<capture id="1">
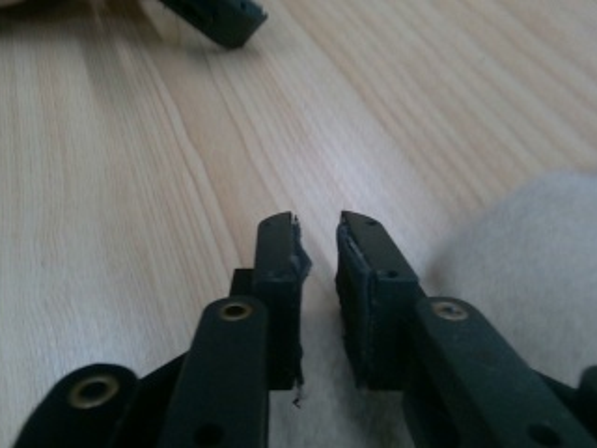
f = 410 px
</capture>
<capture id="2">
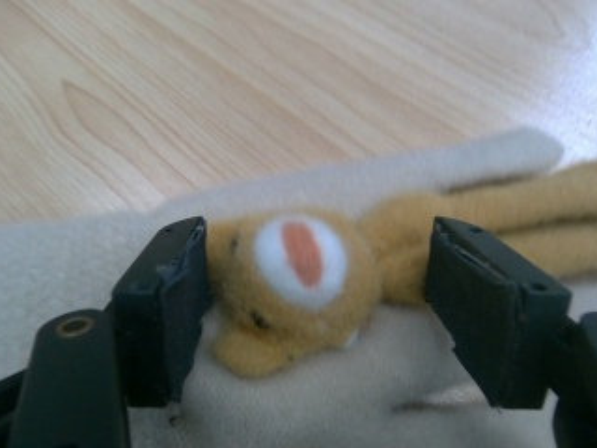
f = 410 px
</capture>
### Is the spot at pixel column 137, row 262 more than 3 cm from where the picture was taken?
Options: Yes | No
Yes

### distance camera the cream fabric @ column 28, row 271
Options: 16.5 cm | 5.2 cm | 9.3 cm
9.3 cm

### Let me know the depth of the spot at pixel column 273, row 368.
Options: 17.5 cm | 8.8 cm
8.8 cm

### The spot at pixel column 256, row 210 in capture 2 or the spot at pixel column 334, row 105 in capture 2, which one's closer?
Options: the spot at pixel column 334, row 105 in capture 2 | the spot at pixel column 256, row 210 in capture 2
the spot at pixel column 256, row 210 in capture 2

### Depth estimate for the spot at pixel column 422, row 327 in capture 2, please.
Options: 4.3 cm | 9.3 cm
9.3 cm

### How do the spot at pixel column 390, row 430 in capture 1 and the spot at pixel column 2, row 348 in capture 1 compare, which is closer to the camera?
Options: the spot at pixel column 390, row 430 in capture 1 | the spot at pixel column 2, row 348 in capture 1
the spot at pixel column 390, row 430 in capture 1

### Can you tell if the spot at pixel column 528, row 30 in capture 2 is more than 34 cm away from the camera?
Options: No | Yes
No

